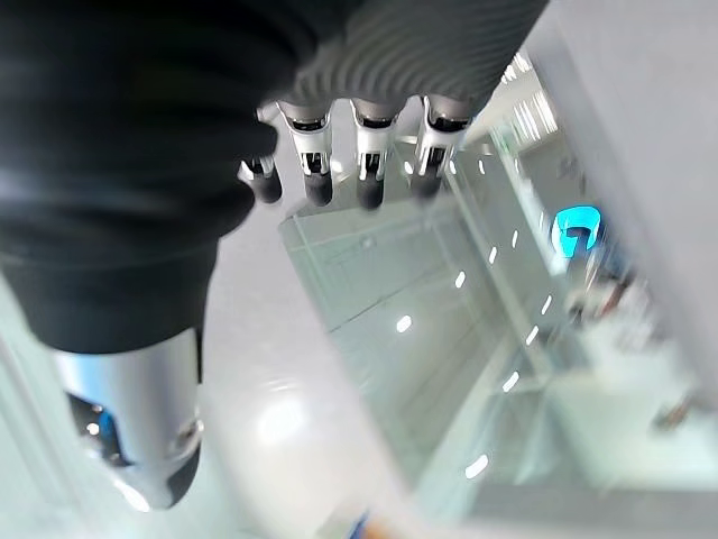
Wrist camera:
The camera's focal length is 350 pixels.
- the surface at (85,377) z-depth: 2.4 in
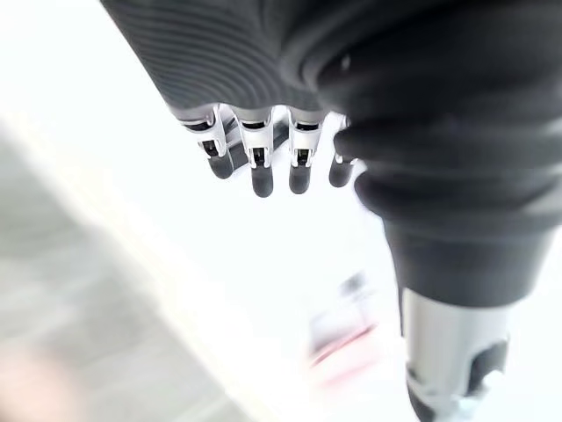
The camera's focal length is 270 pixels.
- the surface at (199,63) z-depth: 2.7 in
